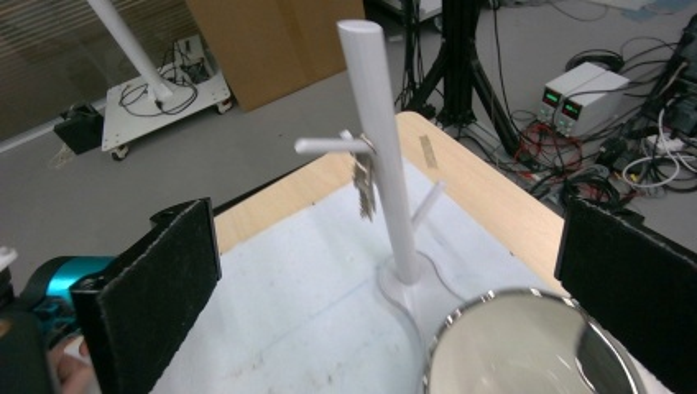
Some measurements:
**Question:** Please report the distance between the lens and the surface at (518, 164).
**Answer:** 1232 millimetres

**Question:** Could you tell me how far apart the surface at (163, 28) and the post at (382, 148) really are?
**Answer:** 2229 millimetres

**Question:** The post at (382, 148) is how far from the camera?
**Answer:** 212 millimetres

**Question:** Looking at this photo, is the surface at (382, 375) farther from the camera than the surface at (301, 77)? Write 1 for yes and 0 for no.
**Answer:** 0

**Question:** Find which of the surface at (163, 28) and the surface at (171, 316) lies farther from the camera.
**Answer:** the surface at (163, 28)

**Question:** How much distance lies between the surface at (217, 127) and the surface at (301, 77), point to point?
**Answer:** 478 millimetres

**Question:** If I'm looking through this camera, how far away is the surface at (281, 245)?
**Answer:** 426 millimetres

